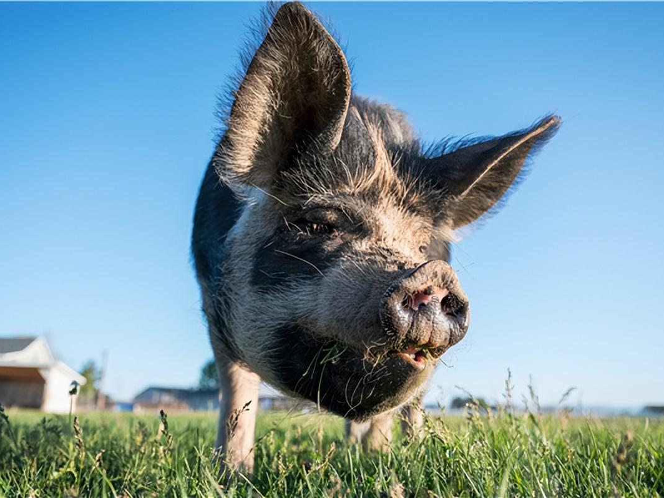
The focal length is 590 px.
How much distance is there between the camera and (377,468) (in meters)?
2.49

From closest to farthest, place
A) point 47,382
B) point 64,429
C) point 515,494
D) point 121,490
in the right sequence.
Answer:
1. point 515,494
2. point 121,490
3. point 64,429
4. point 47,382

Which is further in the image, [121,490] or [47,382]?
[47,382]

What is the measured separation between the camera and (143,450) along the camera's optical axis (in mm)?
3054

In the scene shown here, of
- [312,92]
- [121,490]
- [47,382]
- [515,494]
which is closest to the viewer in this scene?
[515,494]

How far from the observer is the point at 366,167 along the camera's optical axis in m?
3.44

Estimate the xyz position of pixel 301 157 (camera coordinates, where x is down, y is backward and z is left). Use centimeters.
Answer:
(-54, -348, 18)

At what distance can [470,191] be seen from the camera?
13.5 feet

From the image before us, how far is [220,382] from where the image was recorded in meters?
4.15

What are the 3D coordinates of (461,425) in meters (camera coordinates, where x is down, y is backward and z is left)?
(1.33, -4.43, -0.97)

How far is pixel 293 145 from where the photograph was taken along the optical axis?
354 centimetres

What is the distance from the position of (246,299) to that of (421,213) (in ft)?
3.90

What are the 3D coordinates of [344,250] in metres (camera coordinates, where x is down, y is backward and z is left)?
(0.01, -3.09, -0.07)

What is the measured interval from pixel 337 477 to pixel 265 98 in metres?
2.16

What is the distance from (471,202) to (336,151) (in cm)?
126

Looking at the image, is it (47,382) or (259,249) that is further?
(47,382)

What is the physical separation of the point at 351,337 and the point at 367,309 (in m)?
0.18

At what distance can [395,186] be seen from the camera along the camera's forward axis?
350 cm

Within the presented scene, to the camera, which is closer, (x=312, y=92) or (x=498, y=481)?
(x=498, y=481)

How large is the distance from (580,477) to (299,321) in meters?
1.48

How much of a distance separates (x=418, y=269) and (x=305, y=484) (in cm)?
100

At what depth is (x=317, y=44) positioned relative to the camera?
10.1 ft

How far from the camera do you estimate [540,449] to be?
2.55 m
